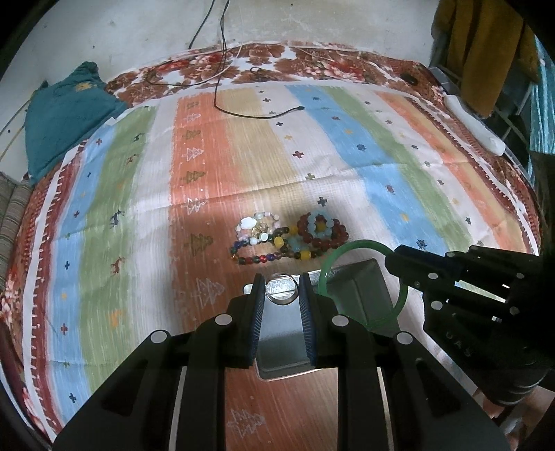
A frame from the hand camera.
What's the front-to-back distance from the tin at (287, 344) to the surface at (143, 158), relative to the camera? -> 13.1 cm
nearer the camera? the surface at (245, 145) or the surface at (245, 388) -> the surface at (245, 388)
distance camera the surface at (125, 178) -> 31.6 cm
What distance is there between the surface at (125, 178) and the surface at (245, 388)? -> 39.4 cm
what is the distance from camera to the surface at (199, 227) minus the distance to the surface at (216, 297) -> 4.9 cm
